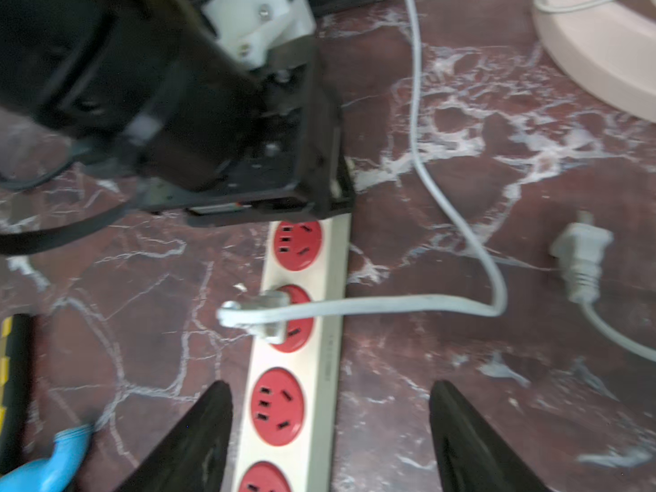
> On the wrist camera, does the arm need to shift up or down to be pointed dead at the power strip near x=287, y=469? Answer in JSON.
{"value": "down"}
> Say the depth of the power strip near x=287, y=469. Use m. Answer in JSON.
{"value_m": 0.162}
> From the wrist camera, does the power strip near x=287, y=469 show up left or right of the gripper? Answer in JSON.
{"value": "left"}
